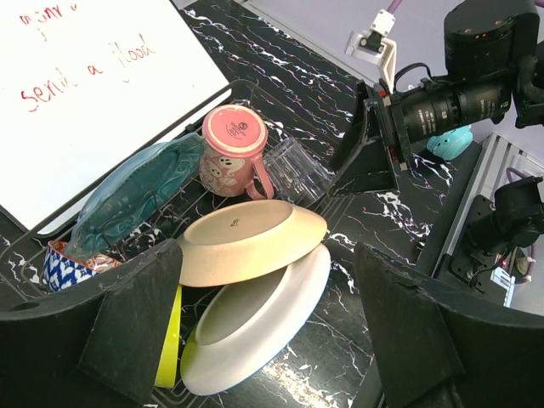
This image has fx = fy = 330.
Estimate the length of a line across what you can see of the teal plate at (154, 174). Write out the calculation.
Physical size: about 17.7 cm
Opposite edges: (65, 252), (198, 135)
Apparent size = sqrt((198 - 65)^2 + (252 - 135)^2) = 177 px
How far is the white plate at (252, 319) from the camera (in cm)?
31.5
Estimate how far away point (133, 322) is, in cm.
9.6
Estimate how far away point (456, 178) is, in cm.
67.6
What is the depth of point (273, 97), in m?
0.673
